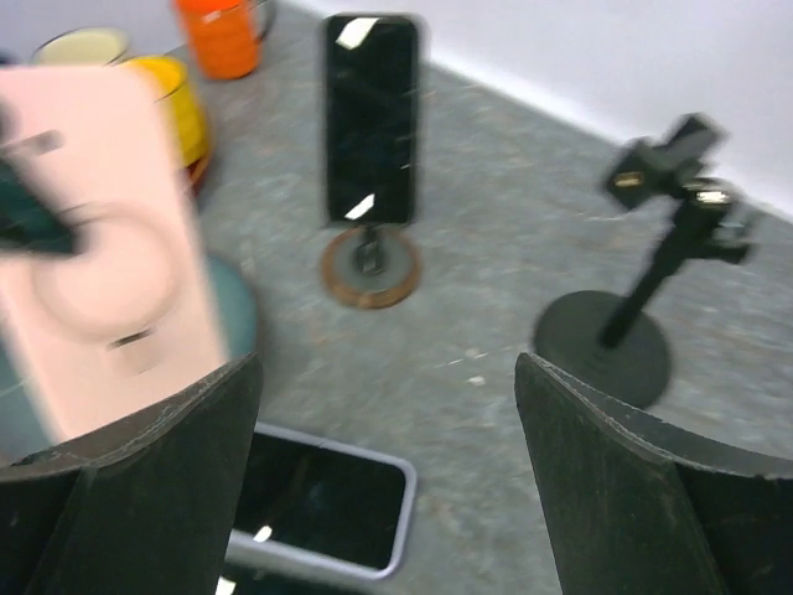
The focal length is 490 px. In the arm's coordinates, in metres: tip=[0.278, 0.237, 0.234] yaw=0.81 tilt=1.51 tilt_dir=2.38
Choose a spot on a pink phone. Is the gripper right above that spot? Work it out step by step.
Pink phone: at (112, 329)
Where the gripper would land: (387, 521)
Error right in the image ≈ -0.114 m
Error up in the image ≈ 0.037 m
Image right, in the arm's axes = (cos(yaw), sin(yaw)) = (cos(0.81), sin(0.81)) = (0.689, 0.724)
Image up, in the arm's axes = (-sin(yaw), cos(yaw)) = (-0.724, 0.689)
Move = error right × image right + error up × image up = -0.114 × (0.689, 0.724) + 0.037 × (-0.724, 0.689) = (-0.105, -0.057) m
Goal = tip + move = (0.278, 0.237) + (-0.105, -0.057) = (0.173, 0.180) m
Distance to move = √((-0.105)² + (-0.057)²) = 0.119 m
Lined up (within 0.02 m)? 0.119 ≥ 0.02, so no
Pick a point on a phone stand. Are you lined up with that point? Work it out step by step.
Phone stand: at (369, 263)
Where the gripper would land: (387, 521)
Error right in the image ≈ -0.016 m
Error up in the image ≈ 0.214 m
Image right, in the arm's axes = (cos(yaw), sin(yaw)) = (cos(0.81), sin(0.81)) = (0.689, 0.724)
Image up, in the arm's axes = (-sin(yaw), cos(yaw)) = (-0.724, 0.689)
Move = error right × image right + error up × image up = -0.016 × (0.689, 0.724) + 0.214 × (-0.724, 0.689) = (-0.166, 0.136) m
Goal = tip + move = (0.278, 0.237) + (-0.166, 0.136) = (0.112, 0.373) m
Distance to move = √((-0.166)² + 0.136²) = 0.215 m
Lined up (within 0.02 m)? 0.215 ≥ 0.02, so no
